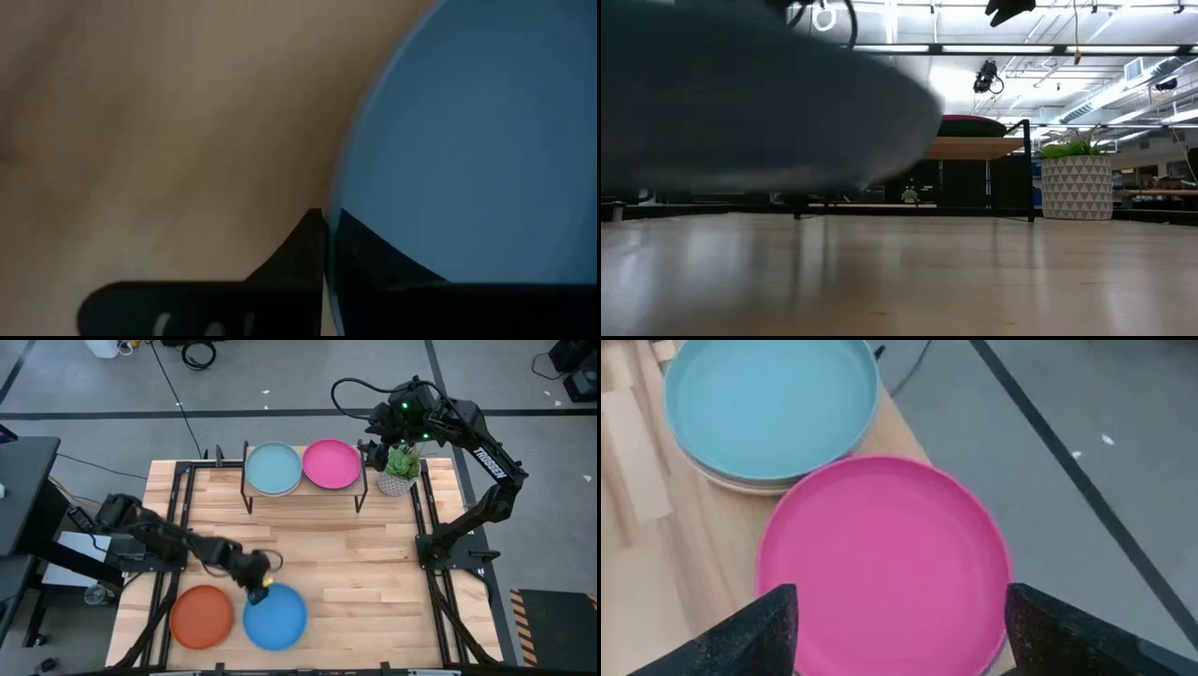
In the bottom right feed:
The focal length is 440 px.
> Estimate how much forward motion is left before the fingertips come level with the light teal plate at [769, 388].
32.9 centimetres
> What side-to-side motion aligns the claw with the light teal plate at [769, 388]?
10.2 centimetres to the left
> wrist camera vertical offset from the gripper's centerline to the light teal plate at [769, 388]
3.1 centimetres up
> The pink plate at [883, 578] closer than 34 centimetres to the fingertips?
yes
